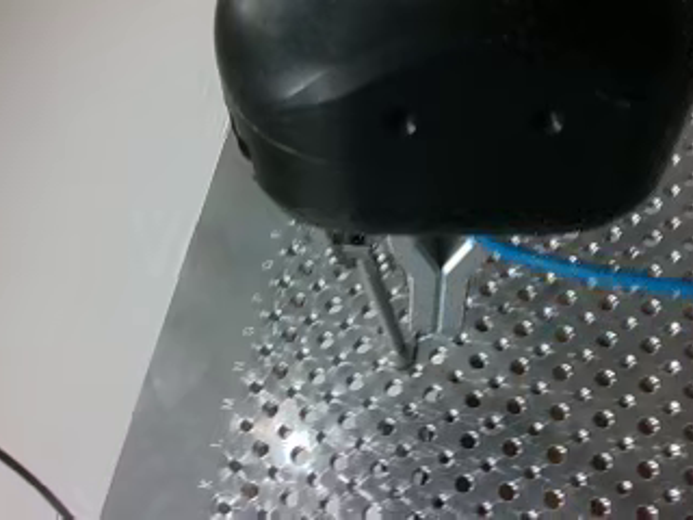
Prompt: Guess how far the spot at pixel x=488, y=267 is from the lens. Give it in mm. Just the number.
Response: 345

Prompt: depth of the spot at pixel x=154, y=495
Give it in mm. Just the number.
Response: 326

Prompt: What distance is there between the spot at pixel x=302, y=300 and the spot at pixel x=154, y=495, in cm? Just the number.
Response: 12.1

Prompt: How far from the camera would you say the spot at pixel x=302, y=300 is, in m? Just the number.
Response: 0.360

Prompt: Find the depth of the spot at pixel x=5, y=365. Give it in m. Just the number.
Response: 0.375

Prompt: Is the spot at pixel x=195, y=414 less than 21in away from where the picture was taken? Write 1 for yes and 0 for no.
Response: 1

